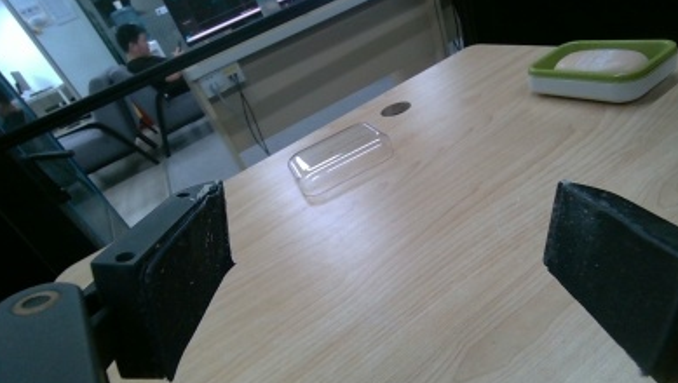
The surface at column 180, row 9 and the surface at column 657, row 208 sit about 180 centimeters from each other.
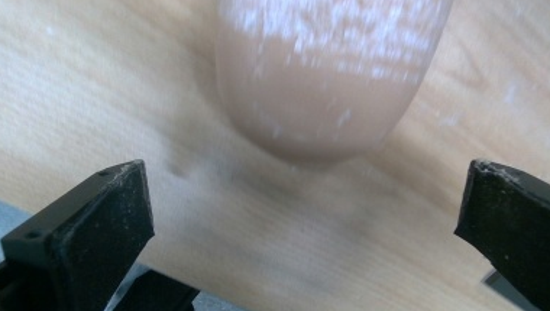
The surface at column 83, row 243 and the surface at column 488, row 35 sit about 12 centimeters from each other.
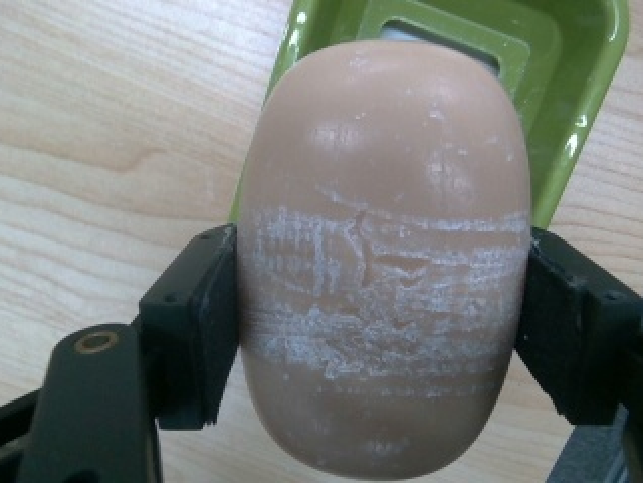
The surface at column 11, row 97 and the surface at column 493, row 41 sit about 17 centimeters from each other.
